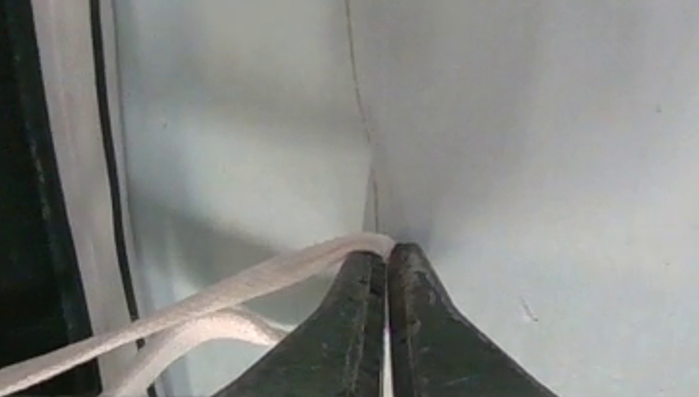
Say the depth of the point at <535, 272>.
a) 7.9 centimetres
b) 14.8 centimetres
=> b
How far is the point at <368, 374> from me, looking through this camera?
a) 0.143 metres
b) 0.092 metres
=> b
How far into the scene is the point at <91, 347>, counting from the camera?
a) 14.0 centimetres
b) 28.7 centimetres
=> a
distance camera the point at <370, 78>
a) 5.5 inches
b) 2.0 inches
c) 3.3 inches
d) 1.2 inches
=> a
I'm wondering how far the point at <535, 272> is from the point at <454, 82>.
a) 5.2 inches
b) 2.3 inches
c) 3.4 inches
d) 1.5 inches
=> d
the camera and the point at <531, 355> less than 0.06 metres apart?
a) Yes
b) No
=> b
